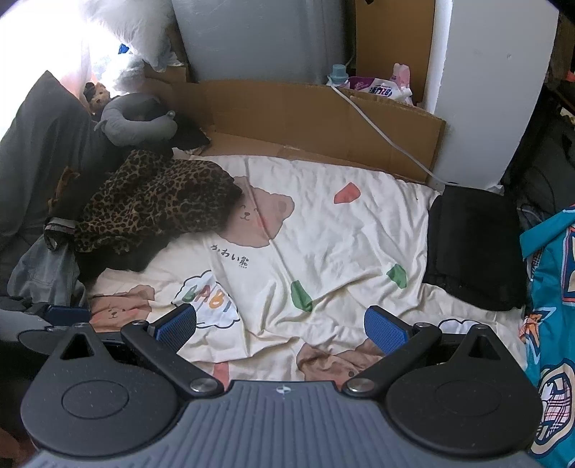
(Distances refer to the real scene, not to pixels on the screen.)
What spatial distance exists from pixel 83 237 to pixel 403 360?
75.0 cm

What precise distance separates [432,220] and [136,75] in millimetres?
1006

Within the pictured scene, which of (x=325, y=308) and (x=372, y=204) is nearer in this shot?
(x=325, y=308)

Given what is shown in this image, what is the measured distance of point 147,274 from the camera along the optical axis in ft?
1.956

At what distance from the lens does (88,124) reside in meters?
0.634

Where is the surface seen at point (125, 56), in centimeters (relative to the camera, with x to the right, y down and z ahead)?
(-55.9, -64.6, 62.6)

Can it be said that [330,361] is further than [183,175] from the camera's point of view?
No

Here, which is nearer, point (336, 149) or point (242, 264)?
point (242, 264)

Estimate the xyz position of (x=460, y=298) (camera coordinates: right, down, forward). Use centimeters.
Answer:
(36.9, 11.7, 47.1)

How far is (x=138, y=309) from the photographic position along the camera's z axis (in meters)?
0.549

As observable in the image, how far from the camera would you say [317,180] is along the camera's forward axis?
0.682 metres

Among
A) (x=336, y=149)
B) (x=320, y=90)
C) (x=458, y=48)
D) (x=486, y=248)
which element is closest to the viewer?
(x=458, y=48)

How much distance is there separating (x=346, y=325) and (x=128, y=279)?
0.533 meters

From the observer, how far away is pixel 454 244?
49.5 cm

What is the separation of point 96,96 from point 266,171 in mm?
693

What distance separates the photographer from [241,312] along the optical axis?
0.519 meters

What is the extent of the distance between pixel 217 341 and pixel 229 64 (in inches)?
29.51

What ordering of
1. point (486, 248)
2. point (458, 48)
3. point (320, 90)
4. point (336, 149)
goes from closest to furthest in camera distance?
point (458, 48) < point (486, 248) < point (320, 90) < point (336, 149)

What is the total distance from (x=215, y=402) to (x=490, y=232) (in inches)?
26.48

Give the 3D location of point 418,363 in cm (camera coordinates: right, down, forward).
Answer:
(4.0, 3.7, 6.9)

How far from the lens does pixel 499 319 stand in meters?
0.433

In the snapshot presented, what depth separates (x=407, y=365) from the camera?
0.065 metres

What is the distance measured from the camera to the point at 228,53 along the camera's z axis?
0.627 metres
